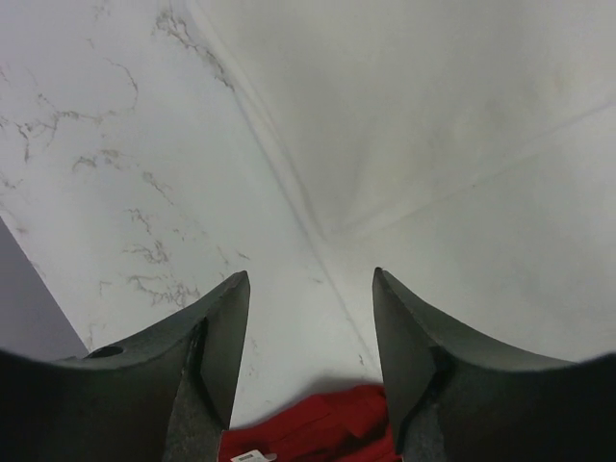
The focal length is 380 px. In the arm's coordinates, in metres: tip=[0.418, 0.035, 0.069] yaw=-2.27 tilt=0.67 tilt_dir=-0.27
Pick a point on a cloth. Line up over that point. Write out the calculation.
Cloth: pixel (341, 427)
Spot straight below the gripper: (344, 239)
Offset right in the image ≈ 0.003 m
Offset up in the image ≈ -0.117 m
Image right, in the arm's axes = (cos(yaw), sin(yaw)) = (cos(-2.27), sin(-2.27)) = (-0.644, -0.765)
Image up, in the arm's axes = (-sin(yaw), cos(yaw)) = (0.765, -0.644)
Move = offset right · image right + offset up · image up = 0.003 · (-0.644, -0.765) + (-0.117) · (0.765, -0.644) = (-0.091, 0.073) m
New position = tip + move = (0.418, 0.035) + (-0.091, 0.073) = (0.327, 0.108) m
Distance to move = √((-0.091)² + 0.073²) = 0.117 m
Lined up before the move (within 0.02 m)? 0.117 ≥ 0.02, so no
